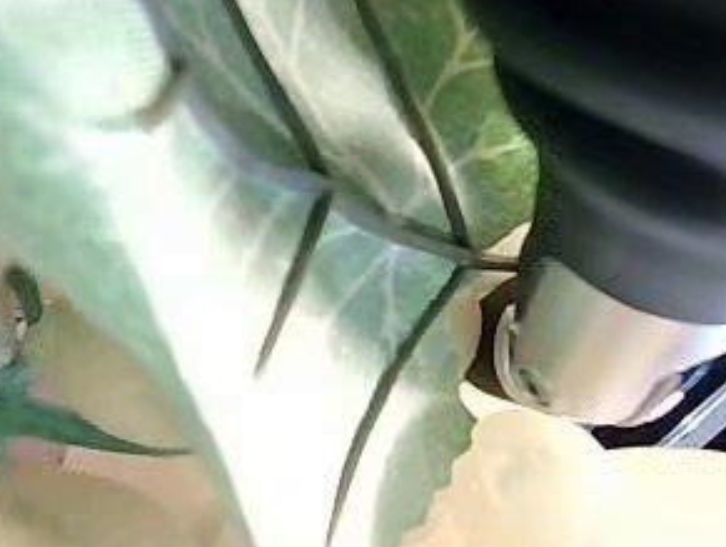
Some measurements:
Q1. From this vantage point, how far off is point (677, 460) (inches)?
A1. 4.8

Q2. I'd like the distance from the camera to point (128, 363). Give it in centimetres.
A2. 7.7

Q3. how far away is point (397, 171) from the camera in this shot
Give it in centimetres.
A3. 9.1

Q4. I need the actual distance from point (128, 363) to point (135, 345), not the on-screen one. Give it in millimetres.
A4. 9

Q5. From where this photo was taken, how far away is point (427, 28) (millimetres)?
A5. 85

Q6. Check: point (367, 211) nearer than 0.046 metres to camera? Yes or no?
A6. No

